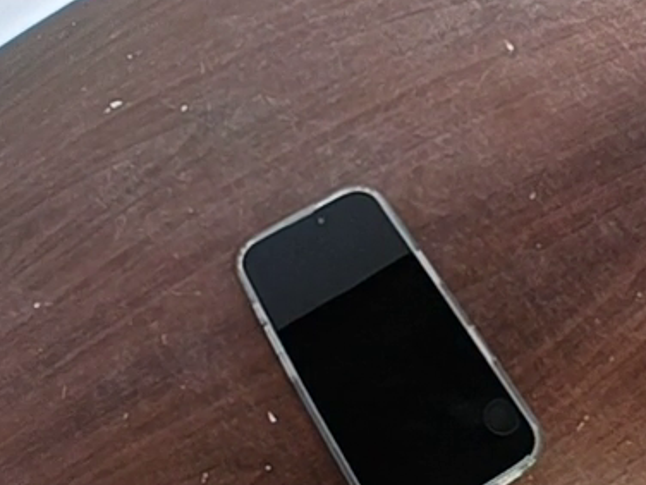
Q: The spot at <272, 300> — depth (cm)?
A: ~25.4 centimetres.
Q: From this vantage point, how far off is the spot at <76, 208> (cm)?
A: ~32.2 centimetres.
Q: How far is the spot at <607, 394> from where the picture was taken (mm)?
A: ~213 millimetres.
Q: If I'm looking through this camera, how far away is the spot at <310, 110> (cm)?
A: ~32.4 centimetres.
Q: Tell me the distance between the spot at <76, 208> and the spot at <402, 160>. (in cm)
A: ~18.9 centimetres.
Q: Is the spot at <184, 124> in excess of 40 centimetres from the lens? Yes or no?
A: No.
